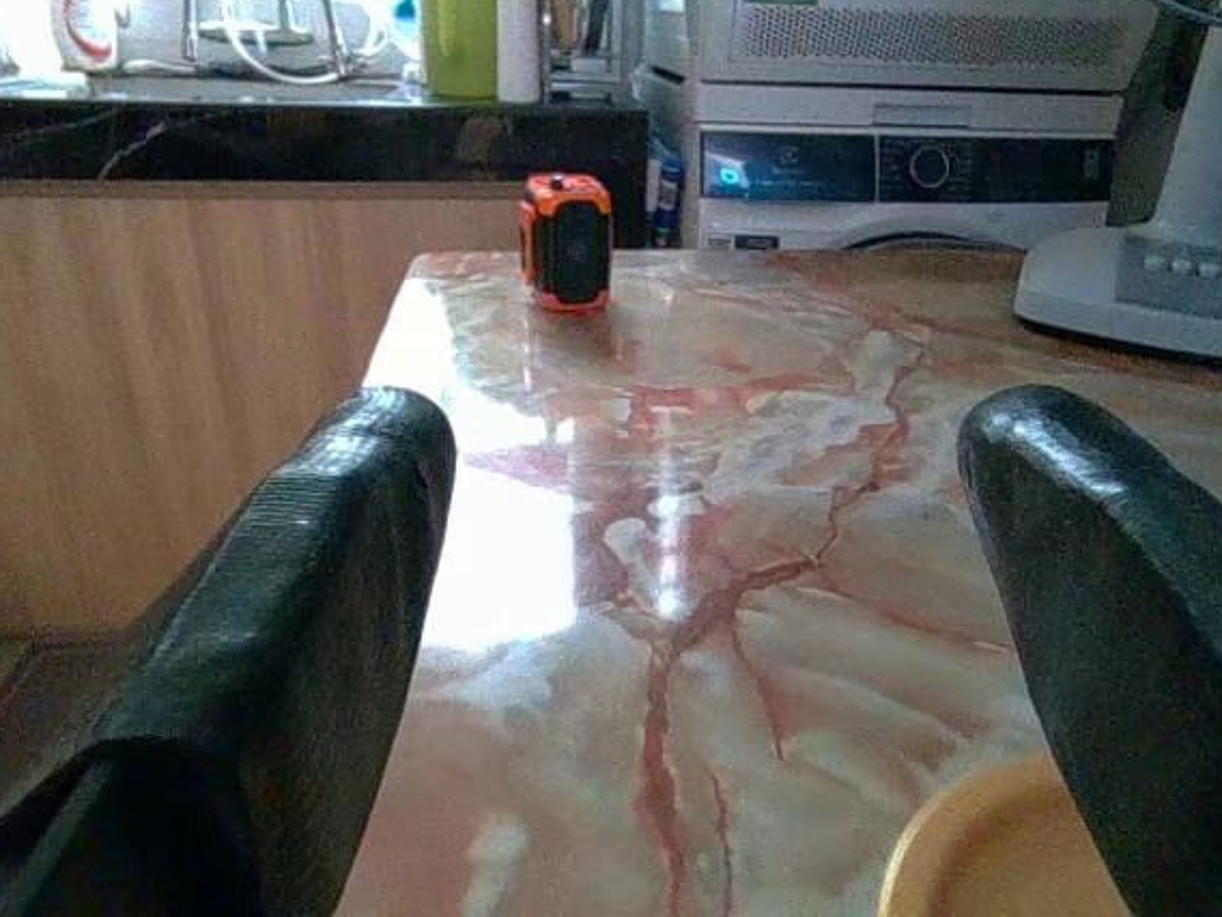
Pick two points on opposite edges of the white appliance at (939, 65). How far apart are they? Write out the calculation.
Actual size ~ 57.1 cm
Endpoints: (642, 65), (1134, 65)
Size in the image = 1134 - 642 = 492 px
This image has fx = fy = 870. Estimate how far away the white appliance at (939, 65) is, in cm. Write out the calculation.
Depth = focal length * actual size / size in the image = 870 * 57.1 / 492 = 101.0 cm
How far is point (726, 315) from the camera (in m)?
0.653
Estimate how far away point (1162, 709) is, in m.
0.067
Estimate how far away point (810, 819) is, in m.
0.249
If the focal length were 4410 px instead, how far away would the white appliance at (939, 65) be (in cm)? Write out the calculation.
Depth = focal length * actual size / size in the image = 4410 * 57.1 / 492 = 511.8 cm
